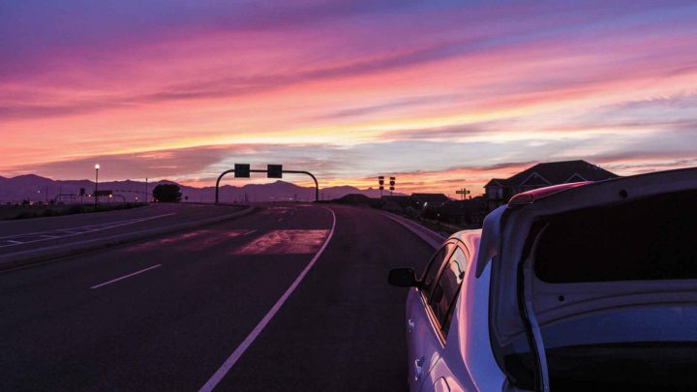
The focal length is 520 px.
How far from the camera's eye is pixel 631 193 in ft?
6.86

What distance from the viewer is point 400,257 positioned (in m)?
16.1

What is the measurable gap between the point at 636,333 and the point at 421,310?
162cm

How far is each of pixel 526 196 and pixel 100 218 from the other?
3671cm

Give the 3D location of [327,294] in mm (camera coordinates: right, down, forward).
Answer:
(-408, 1936, 10133)

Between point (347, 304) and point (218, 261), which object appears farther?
point (218, 261)

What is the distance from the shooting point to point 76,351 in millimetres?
6332

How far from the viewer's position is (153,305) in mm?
9008

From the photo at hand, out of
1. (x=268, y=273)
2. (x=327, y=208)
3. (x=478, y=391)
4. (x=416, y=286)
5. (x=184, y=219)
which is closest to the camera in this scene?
(x=478, y=391)

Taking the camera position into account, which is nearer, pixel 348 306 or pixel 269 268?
pixel 348 306

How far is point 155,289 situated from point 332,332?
4.87 metres

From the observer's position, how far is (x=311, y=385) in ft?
17.3

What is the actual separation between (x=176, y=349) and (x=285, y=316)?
2145mm

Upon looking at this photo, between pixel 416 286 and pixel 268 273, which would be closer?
pixel 416 286

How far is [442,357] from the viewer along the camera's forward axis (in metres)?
2.74

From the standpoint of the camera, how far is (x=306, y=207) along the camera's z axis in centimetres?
5725

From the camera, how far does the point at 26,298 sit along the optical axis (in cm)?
964

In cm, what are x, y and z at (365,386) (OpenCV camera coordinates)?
(17, 192, 521)

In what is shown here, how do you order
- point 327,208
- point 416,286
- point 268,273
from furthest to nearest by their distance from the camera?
point 327,208, point 268,273, point 416,286

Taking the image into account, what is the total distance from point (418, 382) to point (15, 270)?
1363 cm

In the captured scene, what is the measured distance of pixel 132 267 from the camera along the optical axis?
13797 mm

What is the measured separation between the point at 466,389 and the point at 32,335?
6984 mm

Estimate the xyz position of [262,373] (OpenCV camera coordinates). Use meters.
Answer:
(-0.93, 1.92, 5.60)
